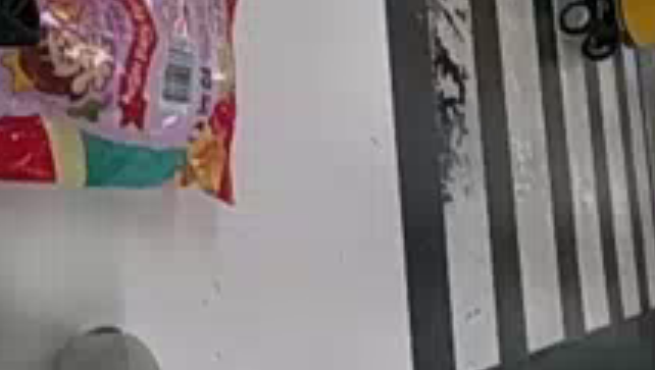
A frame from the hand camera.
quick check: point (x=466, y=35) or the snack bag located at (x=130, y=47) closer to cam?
It looks like the snack bag located at (x=130, y=47) is nearer.
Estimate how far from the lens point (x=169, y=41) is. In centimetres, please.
26.6 cm, roughly.
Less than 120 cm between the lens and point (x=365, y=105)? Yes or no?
yes
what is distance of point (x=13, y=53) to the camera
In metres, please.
It's 0.222 m away.
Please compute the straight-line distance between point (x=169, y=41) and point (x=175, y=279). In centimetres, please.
About 12.5 cm, straight-line.
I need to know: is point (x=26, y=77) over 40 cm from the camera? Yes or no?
no
